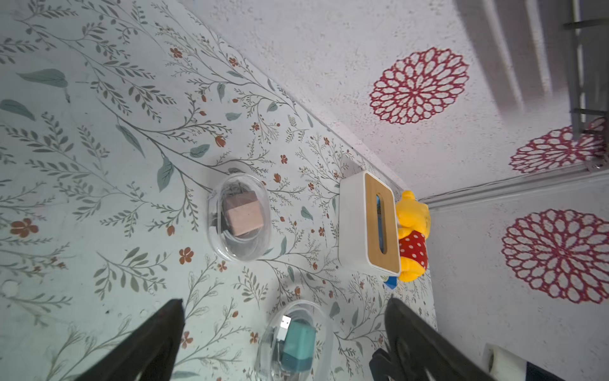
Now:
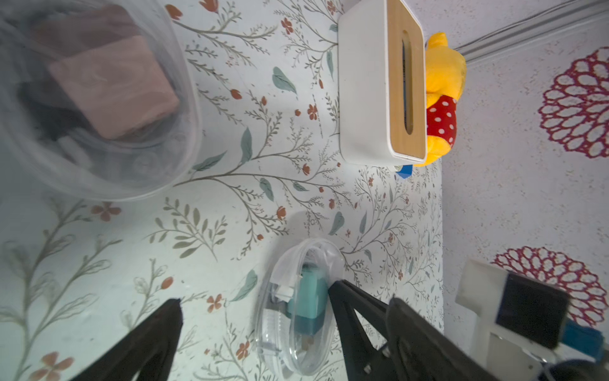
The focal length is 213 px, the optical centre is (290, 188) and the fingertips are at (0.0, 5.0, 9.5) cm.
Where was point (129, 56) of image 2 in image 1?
[252, 208]
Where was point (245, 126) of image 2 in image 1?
[284, 235]
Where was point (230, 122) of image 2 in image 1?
[278, 232]
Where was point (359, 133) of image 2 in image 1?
[350, 248]
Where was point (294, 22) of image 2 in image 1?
[315, 184]
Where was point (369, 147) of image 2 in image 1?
[357, 258]
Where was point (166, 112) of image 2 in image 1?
[258, 228]
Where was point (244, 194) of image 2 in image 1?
[278, 273]
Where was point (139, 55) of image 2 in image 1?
[255, 207]
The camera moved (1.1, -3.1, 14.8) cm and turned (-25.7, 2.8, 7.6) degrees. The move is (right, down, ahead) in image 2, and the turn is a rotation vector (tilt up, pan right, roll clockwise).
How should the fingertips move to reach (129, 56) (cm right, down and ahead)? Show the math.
Match in image 1: (252, 208)
Lens distortion: small
Without the rotation = (252, 208) rotated by (25.7, -2.8, -7.6) degrees = (235, 115)
Shift in x = 235 − 129 = 106 px
Pixels from centre = 235 − 290 = -55 px
Depth = (focal length × move right − pixels from centre × move ahead) ÷ shift = (213 × 1.1 − (-55) × 14.8) ÷ 106 = (234.3 − (-814)) ÷ 106 = 1048.3 ÷ 106 = 9.9 cm
Right of the camera ≈ -7.4 cm
Down from the camera ≈ -5.8 cm
From the fingertips = (right, down, depth) − fingertips = (-7.4, -5.8, 9.9) − (0.0, 5.0, 9.5) = (-7.4, -10.8, 0.4) cm
Would closing now pinch that exact spot? no
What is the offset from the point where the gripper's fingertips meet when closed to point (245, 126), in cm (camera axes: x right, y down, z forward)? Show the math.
Match in image 1: (284, 235)
Lens distortion: small
Without the rotation = (284, 235) rotated by (25.7, -2.8, -7.6) degrees = (273, 139)
Shift in x = 273 − 245 = 28 px
Pixels from centre = 273 − 290 = -17 px
Depth = (focal length × move right − pixels from centre × move ahead) ÷ shift = (213 × 1.1 − (-17) × 14.8) ÷ 28 = (234.3 − (-251.6)) ÷ 28 = 485.9 ÷ 28 = 17.4 cm
Right of the camera ≈ -3.6 cm
Down from the camera ≈ -4.7 cm
From the fingertips = (right, down, depth) − fingertips = (-3.6, -4.7, 17.4) − (0.0, 5.0, 9.5) = (-3.6, -9.7, 7.9) cm
Would closing now pinch that exact spot? no
